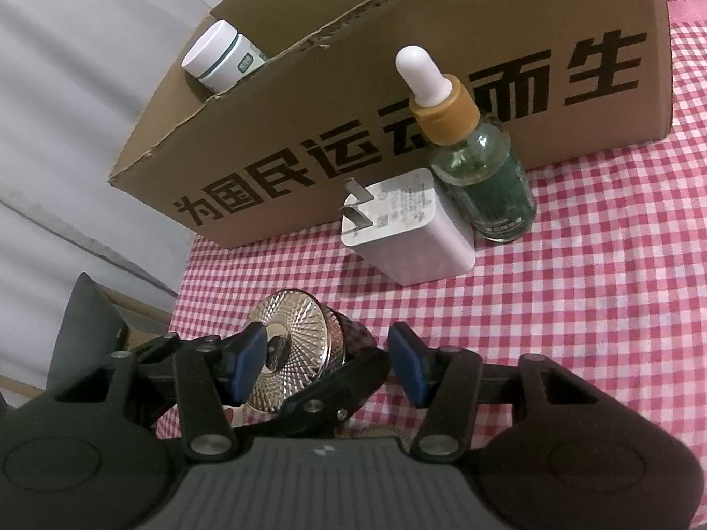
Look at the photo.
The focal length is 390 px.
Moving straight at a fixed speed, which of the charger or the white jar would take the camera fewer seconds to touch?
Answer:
The charger.
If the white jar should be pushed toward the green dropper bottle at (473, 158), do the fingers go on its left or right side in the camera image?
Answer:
Left.
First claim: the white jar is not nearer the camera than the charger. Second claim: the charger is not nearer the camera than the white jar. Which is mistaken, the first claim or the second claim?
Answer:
The second claim.
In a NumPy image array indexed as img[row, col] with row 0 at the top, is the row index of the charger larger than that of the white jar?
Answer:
Yes.
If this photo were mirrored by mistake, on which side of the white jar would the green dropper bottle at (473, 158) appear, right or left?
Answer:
Left.
